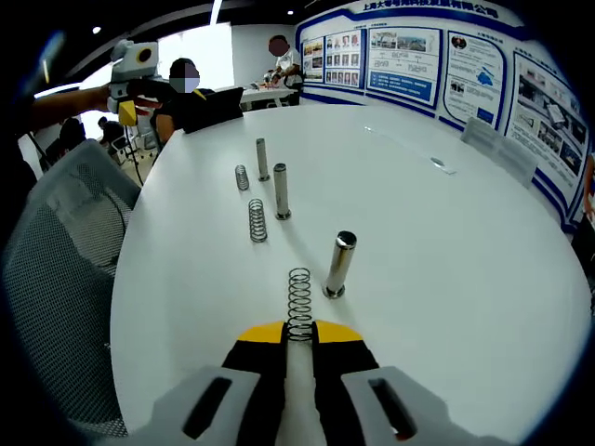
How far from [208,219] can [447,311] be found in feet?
0.84

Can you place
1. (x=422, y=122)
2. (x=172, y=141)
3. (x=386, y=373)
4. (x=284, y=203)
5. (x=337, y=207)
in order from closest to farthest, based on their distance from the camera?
(x=386, y=373), (x=284, y=203), (x=337, y=207), (x=172, y=141), (x=422, y=122)

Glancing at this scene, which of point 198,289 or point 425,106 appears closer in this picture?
point 198,289

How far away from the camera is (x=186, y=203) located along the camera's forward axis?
22.8 centimetres

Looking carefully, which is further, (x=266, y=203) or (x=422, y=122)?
(x=422, y=122)

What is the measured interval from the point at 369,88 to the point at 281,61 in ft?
4.30

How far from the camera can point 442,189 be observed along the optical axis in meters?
0.26

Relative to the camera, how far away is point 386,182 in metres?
0.26

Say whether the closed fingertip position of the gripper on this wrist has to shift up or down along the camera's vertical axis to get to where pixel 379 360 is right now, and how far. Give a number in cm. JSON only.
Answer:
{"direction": "down", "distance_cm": 2.6}

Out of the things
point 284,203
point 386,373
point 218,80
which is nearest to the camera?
point 386,373

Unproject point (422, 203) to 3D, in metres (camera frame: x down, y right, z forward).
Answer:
(-0.036, 0.165, 0.228)

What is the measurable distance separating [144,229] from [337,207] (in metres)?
0.24

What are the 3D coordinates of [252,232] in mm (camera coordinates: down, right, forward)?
(2, -47, 186)

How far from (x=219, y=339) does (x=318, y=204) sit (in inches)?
6.65

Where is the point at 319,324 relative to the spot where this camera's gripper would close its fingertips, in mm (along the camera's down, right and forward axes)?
(-7, 7, -22)

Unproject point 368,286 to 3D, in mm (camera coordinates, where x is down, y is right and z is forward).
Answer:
(45, 54, 146)

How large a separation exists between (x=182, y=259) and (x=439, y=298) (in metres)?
0.24

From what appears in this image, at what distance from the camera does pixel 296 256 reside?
0.554ft

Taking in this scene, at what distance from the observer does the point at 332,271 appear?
0.12 metres

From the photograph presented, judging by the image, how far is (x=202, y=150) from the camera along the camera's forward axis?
0.38 meters

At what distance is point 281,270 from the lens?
0.16 meters

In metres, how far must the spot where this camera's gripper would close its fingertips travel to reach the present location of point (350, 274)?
0.05

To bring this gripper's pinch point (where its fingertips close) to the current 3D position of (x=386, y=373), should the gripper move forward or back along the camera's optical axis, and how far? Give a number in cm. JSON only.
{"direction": "back", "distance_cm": 7.5}

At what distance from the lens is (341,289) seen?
14.1 cm

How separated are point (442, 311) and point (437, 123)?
2354 millimetres

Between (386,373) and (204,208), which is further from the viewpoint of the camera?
(204,208)

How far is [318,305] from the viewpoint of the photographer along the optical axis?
13.6 centimetres
